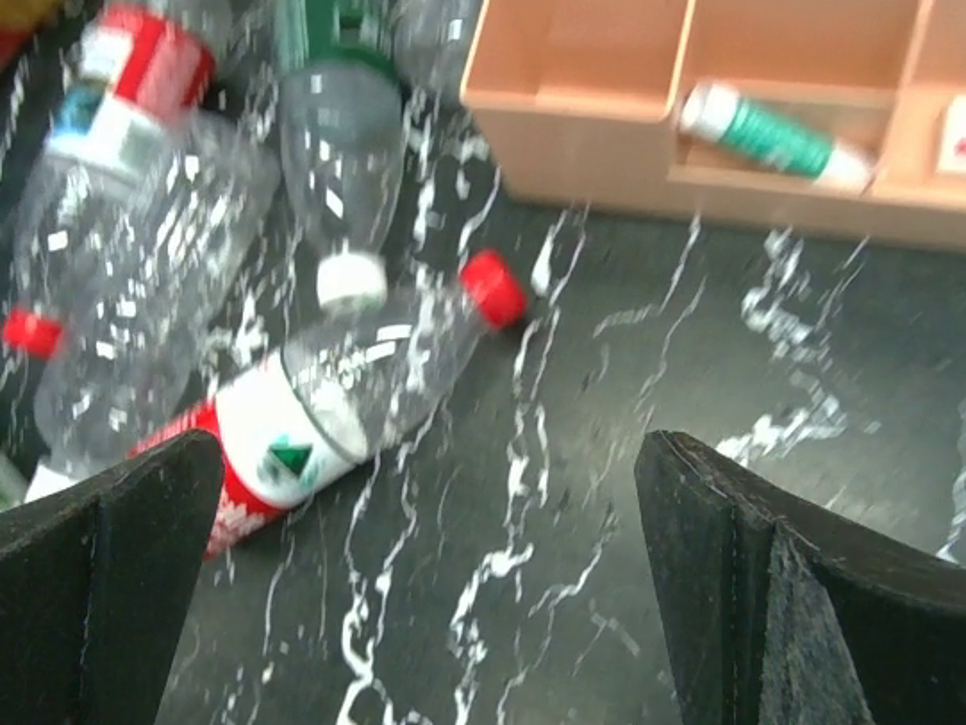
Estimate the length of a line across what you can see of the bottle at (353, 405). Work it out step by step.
True size ≈ 6.3 cm
Edge pixels: (303, 330), (382, 449)
Apparent size = sqrt((382 - 303)^2 + (449 - 330)^2) = 143 px
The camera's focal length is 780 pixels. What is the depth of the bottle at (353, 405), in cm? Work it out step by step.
Depth = focal length * true size / apparent size = 780 * 6.3 / 143 = 34.4 cm
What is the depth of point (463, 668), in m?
0.338
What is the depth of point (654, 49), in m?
0.332
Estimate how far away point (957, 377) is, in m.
0.314
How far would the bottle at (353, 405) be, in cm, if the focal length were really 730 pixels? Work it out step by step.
Depth = focal length * true size / apparent size = 730 * 6.3 / 143 = 32.2 cm
